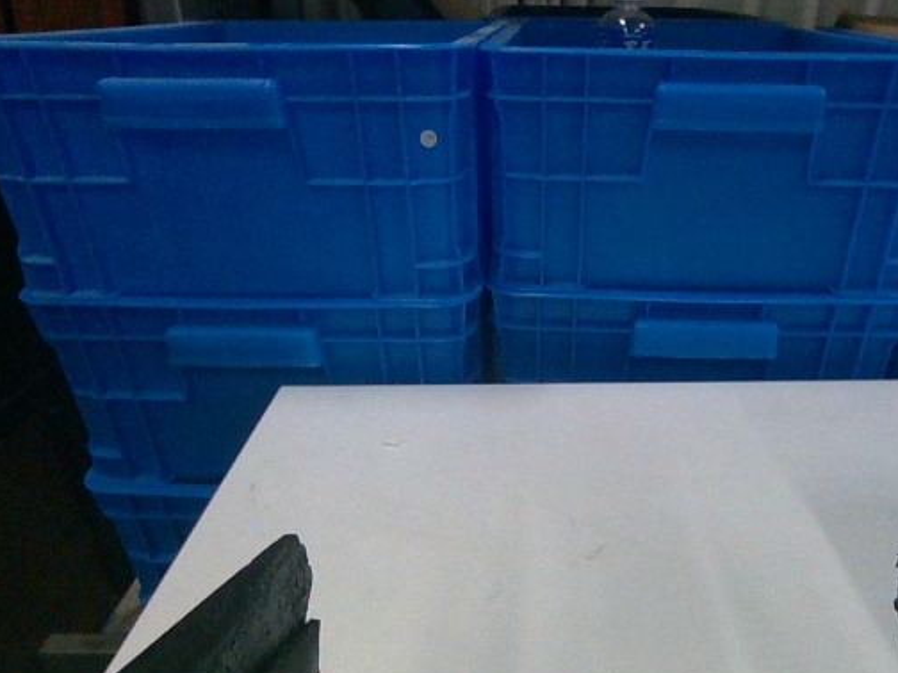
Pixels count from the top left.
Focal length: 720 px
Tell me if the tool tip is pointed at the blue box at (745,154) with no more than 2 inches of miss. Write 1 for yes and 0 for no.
0

